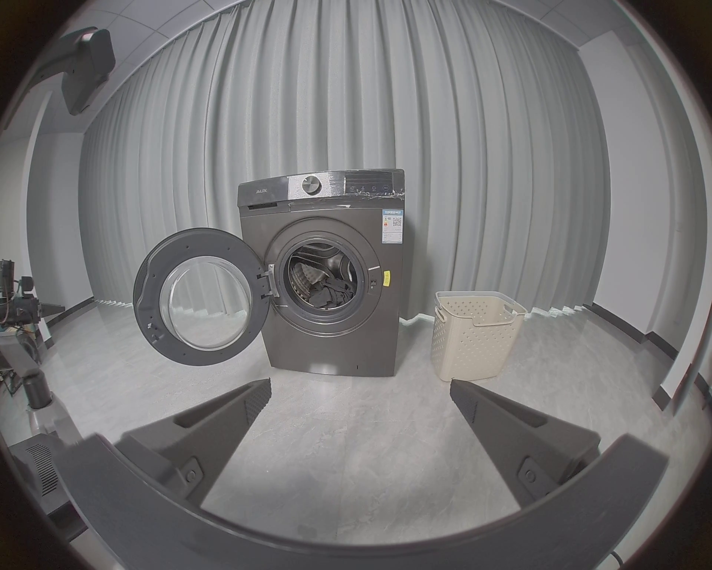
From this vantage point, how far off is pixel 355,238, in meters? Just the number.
0.632
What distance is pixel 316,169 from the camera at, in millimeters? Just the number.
1017
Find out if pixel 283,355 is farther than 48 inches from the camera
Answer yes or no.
no
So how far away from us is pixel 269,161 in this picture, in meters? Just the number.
1.052
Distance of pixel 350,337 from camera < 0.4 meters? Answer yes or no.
no
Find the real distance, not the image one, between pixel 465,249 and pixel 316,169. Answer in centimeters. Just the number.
104.4
